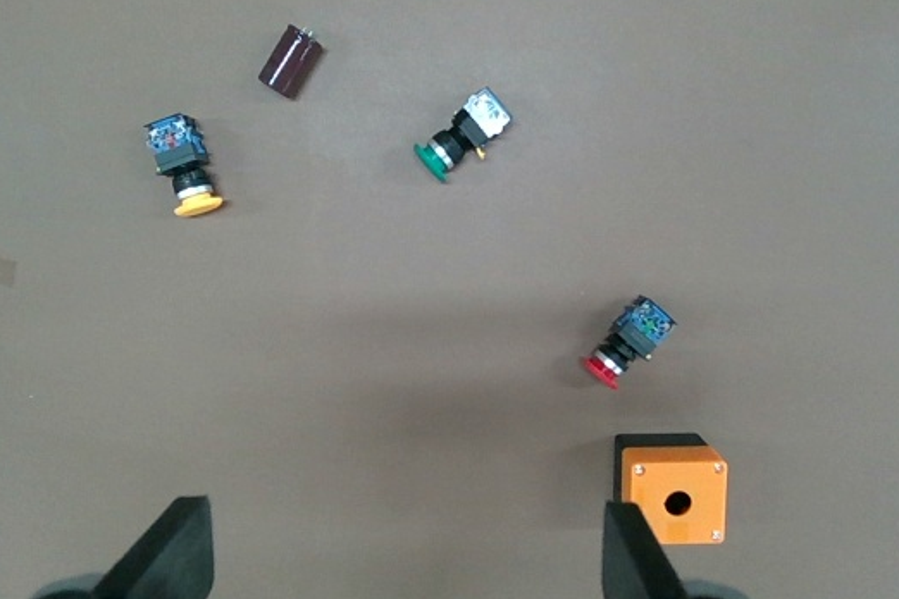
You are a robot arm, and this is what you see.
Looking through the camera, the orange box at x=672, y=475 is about 535 mm away.
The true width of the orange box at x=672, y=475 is 88 mm.
